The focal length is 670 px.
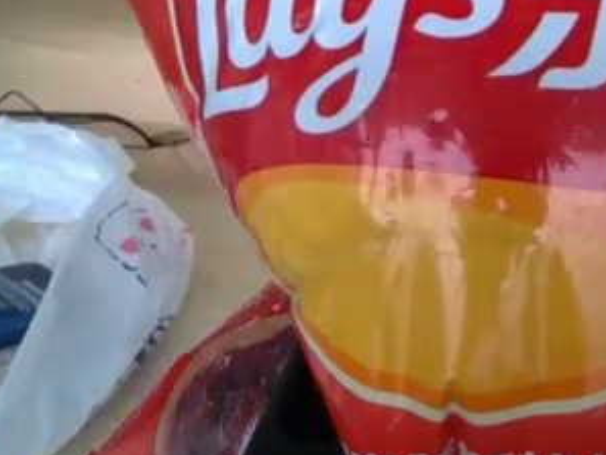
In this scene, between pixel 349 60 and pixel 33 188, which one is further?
pixel 33 188

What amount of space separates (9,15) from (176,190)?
291 mm

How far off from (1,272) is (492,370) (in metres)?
0.432

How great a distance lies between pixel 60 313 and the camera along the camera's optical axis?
0.326 meters

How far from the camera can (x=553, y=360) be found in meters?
0.057

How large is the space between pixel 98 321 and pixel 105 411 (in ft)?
0.148

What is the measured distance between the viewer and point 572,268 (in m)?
0.055

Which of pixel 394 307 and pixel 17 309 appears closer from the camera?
pixel 394 307

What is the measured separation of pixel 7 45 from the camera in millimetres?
738

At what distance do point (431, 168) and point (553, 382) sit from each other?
0.075ft

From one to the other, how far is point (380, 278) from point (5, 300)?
1.265ft

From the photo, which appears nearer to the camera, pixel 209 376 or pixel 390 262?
pixel 390 262

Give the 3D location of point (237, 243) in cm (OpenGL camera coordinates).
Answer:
(-4.3, -1.2, -47.8)

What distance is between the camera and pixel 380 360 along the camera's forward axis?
6.3 cm

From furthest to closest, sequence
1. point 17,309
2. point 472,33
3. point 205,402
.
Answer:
point 17,309
point 205,402
point 472,33

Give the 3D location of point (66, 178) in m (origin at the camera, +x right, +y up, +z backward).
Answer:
(-0.144, 0.030, -0.450)

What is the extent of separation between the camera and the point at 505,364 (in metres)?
0.058

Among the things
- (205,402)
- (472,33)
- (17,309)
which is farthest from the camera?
(17,309)

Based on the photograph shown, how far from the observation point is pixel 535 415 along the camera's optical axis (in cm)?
5.9

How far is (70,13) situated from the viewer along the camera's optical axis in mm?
685

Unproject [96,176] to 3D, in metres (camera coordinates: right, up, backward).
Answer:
(-0.122, 0.030, -0.434)

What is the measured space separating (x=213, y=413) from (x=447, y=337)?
50 mm

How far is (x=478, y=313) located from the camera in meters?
0.058
